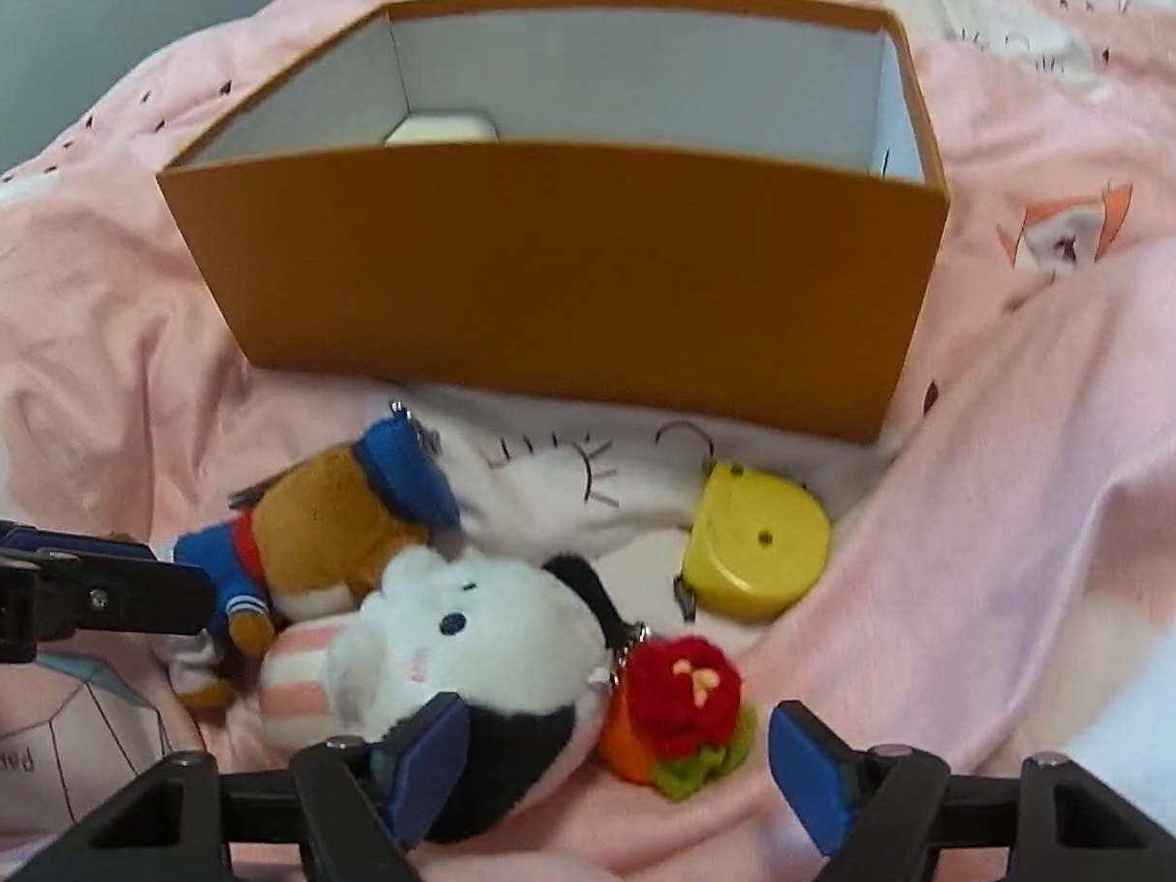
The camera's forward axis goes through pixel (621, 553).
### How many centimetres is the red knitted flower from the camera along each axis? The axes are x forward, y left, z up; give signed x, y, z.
(20.0, -1.8, -4.3)

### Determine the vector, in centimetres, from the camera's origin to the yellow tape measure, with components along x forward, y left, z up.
(25.3, -4.8, -0.1)

